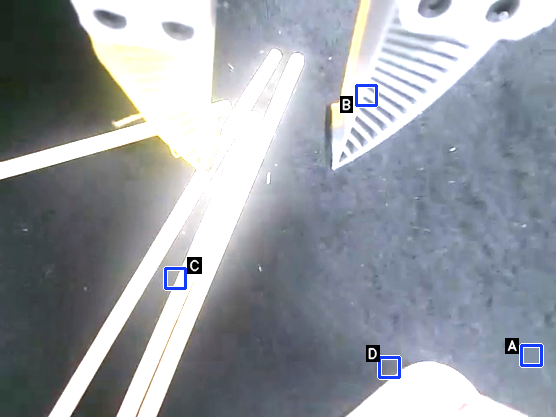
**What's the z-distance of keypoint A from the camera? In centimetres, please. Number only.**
15.9

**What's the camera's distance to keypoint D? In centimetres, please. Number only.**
15.2

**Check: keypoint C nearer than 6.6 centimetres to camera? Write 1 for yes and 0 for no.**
0

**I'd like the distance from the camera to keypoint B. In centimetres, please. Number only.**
9.6

